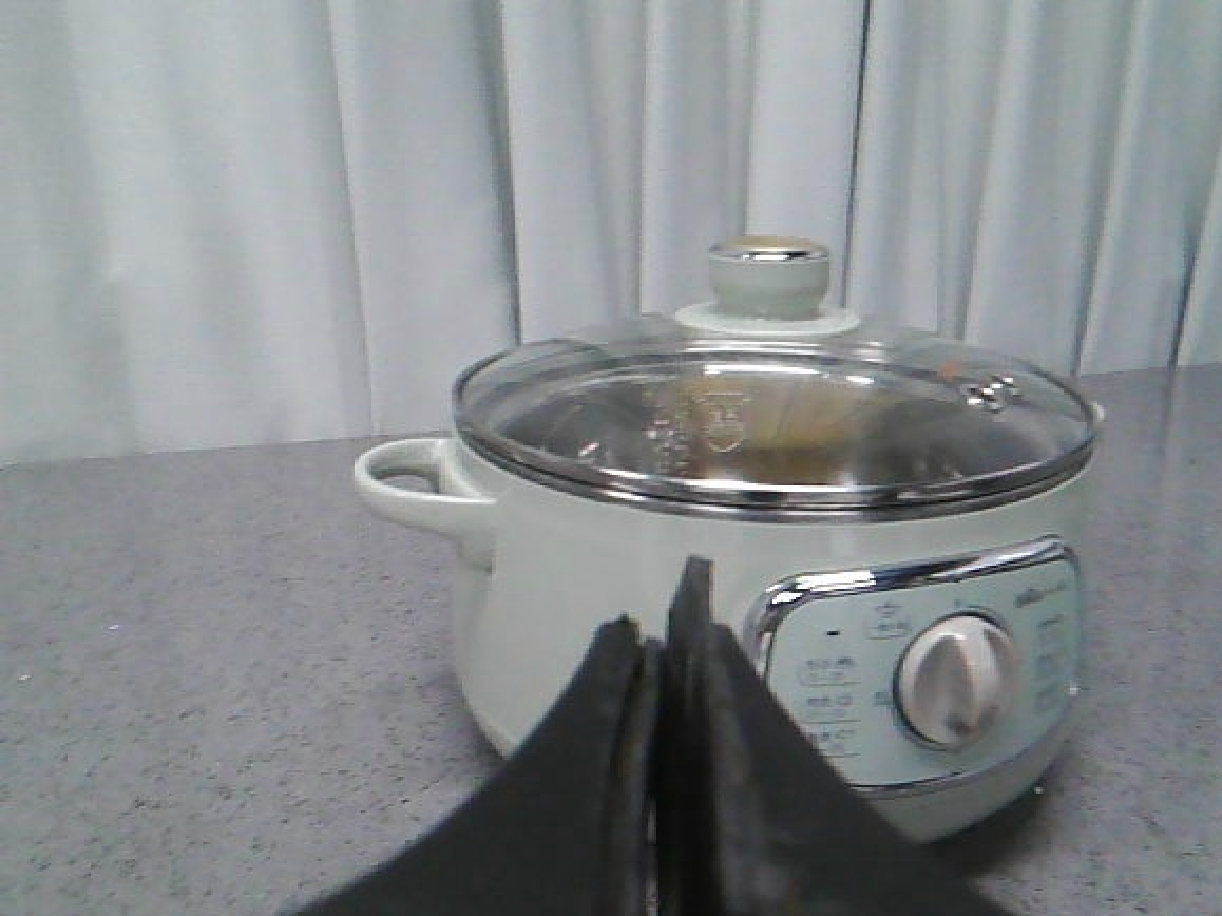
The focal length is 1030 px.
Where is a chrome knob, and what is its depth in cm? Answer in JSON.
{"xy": [959, 670], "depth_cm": 29.8}
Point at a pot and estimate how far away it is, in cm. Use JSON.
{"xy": [883, 644], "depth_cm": 29.6}
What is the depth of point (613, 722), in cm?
9.5
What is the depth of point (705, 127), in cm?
79.1
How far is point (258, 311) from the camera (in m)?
0.739
